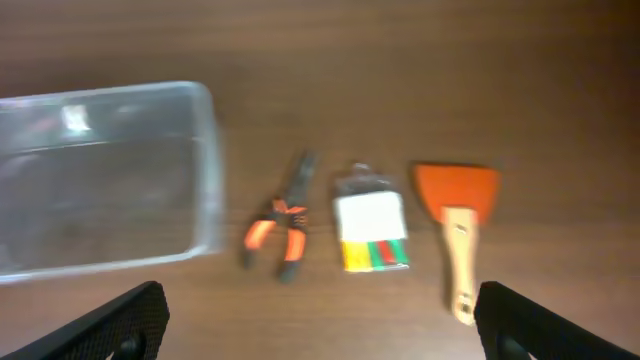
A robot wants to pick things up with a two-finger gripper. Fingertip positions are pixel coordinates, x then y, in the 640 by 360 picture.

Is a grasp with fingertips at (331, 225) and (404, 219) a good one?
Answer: Yes

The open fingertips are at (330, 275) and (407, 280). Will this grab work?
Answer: No

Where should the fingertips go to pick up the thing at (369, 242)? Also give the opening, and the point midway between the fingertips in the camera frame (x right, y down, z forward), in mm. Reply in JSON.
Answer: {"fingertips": [[331, 237], [406, 228]], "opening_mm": 90, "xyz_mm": [62, 64, 385]}

